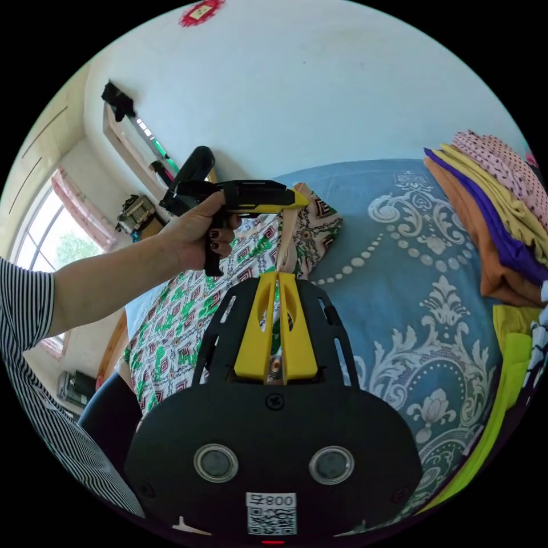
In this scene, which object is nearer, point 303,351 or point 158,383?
point 303,351

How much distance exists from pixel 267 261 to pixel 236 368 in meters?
0.40

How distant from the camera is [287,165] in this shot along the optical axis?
0.80 m

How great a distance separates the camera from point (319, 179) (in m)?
0.60

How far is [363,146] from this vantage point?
0.52 m

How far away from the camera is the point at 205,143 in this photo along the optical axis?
2.888ft

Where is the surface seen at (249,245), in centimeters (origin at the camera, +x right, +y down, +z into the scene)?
(-9.2, -11.9, 54.3)

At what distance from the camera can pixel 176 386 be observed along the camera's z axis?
0.32 meters

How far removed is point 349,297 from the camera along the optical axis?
0.27 meters

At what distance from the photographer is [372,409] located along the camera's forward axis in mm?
40

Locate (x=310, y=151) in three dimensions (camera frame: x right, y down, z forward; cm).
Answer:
(17.9, -66.3, 66.7)

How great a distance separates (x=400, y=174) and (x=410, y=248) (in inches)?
15.20

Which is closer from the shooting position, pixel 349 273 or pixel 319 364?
pixel 319 364

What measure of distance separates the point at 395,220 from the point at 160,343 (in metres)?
0.81

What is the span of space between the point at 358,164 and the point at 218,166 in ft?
3.36

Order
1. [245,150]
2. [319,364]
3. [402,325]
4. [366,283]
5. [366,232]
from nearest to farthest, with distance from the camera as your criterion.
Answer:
1. [319,364]
2. [402,325]
3. [366,283]
4. [366,232]
5. [245,150]

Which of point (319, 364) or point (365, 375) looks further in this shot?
point (365, 375)

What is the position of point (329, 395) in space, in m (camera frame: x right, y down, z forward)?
(0.019, 0.041, 0.046)

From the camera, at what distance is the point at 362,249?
319mm

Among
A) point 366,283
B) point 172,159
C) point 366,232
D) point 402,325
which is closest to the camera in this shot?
point 402,325

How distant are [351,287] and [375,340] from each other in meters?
0.11

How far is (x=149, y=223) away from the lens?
2.45m

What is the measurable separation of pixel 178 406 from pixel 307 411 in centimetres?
4.5
